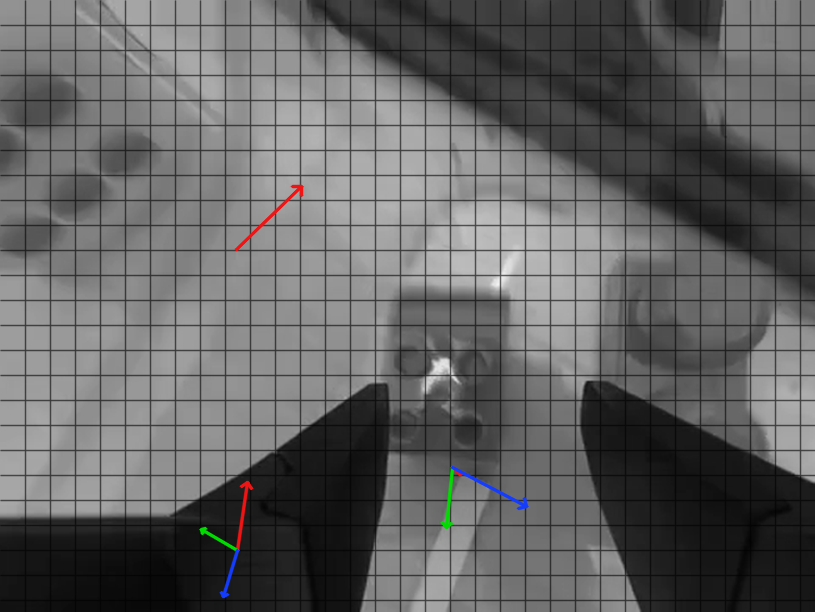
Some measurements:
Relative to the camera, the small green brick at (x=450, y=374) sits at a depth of 5 in.
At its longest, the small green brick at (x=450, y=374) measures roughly 2 in.
